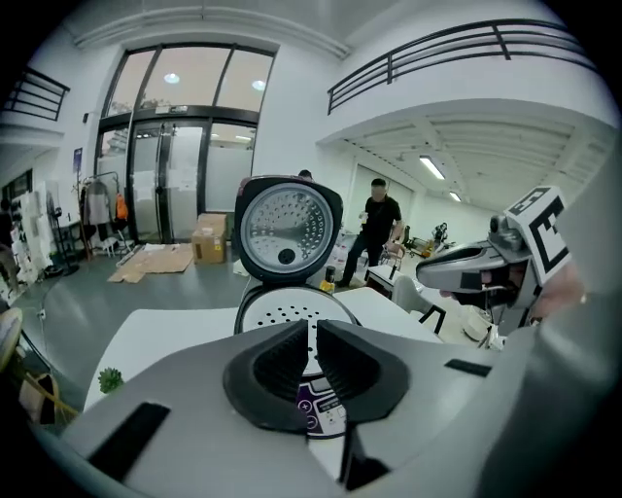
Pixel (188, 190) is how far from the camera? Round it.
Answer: 7 feet
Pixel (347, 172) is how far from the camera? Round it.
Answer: 10 feet
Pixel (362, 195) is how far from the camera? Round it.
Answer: 12 feet
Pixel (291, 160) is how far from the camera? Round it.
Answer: 9 feet
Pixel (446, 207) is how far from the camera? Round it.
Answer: 13 feet
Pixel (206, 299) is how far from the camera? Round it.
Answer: 5 feet
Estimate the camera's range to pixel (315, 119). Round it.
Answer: 8 feet
